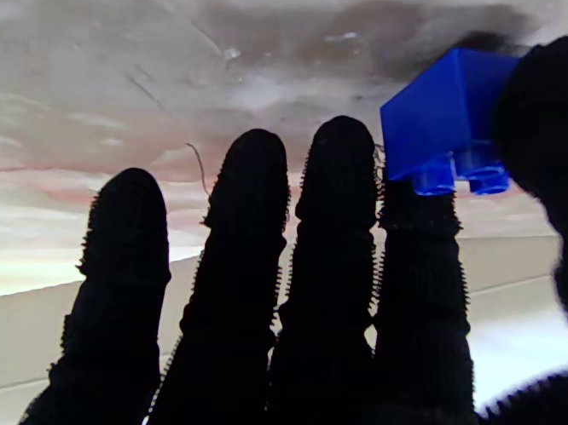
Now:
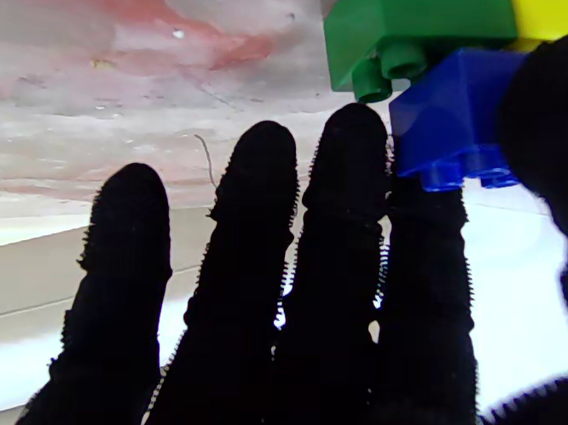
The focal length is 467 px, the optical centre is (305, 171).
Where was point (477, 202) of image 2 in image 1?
out of view
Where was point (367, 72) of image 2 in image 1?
moved
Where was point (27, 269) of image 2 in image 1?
hidden
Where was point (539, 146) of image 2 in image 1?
on the gripper
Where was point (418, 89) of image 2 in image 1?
on the gripper
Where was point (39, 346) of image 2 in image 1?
out of view
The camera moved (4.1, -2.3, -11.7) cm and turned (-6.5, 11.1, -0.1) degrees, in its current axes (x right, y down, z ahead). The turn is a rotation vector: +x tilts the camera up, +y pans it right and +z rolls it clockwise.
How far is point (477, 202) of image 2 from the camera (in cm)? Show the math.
Same point in image 1: out of view, so can't triangulate
Estimated depth ≈ 58.4 cm
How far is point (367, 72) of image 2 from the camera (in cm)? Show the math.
Same point in image 1: it moved, so can't triangulate
Estimated depth ≈ 10.5 cm
